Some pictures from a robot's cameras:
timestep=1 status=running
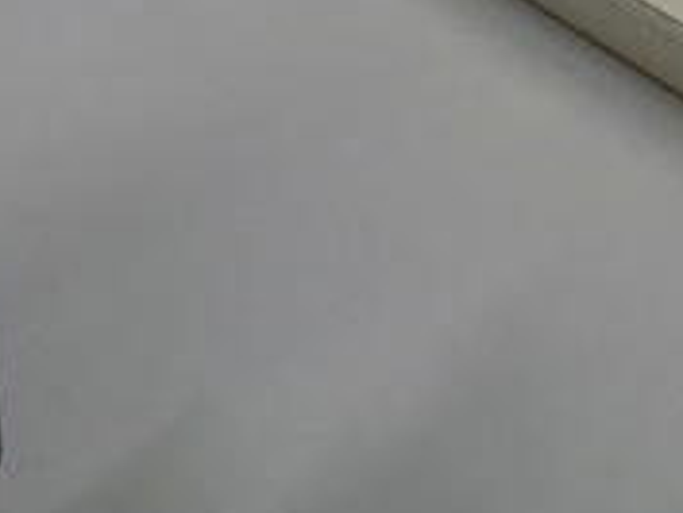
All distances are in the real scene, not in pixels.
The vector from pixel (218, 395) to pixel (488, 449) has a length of 0.044 meters.
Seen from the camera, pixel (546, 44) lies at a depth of 0.196 meters.
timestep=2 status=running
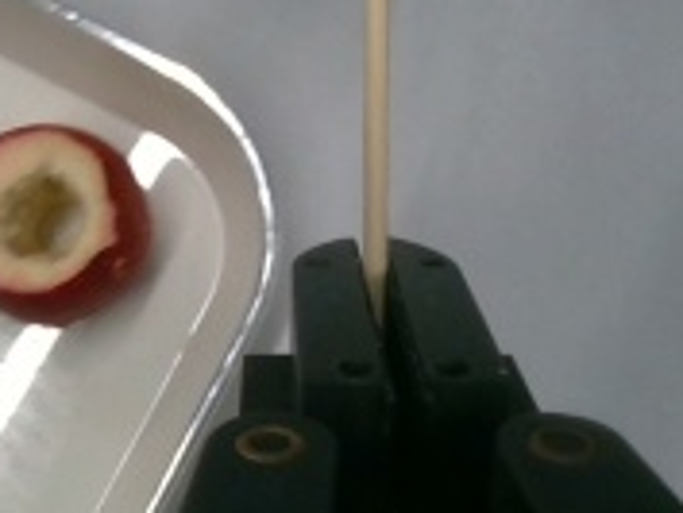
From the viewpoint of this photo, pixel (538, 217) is 0.153 meters away.
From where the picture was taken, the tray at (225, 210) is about 0.142 meters away.
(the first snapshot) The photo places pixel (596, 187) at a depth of 0.170 meters.
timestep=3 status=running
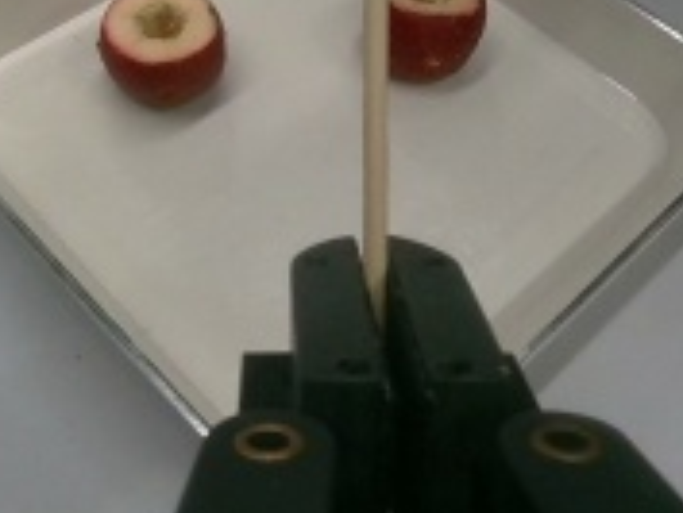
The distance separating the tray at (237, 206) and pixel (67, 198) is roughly 0.038 meters.
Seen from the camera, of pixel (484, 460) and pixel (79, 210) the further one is pixel (79, 210).
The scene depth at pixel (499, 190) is 0.199 meters.
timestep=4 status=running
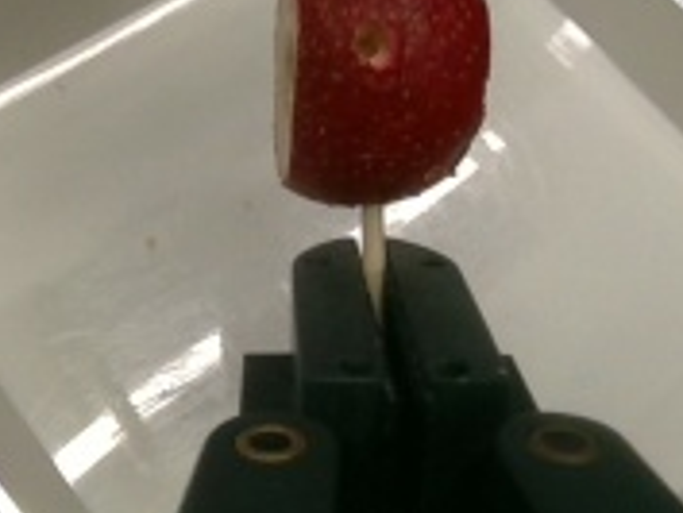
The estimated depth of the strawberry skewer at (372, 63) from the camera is 0.083 meters.
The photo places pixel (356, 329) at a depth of 0.088 meters.
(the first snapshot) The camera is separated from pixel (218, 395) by 0.135 meters.
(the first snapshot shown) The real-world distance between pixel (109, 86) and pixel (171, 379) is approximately 0.072 meters.
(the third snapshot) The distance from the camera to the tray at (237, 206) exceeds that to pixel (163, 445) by 0.029 meters.
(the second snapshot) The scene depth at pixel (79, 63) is 0.137 meters.
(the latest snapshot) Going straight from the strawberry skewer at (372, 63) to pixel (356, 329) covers 0.027 meters.
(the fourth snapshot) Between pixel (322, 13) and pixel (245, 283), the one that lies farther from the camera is pixel (245, 283).
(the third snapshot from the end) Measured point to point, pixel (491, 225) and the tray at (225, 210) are 0.047 meters apart.
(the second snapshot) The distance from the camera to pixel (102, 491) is 0.136 meters.
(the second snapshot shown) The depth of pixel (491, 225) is 0.151 meters.
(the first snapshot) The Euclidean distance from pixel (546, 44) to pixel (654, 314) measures 0.073 meters.
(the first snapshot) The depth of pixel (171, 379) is 0.136 meters.
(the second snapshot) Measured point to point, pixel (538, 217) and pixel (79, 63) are 0.084 meters apart.
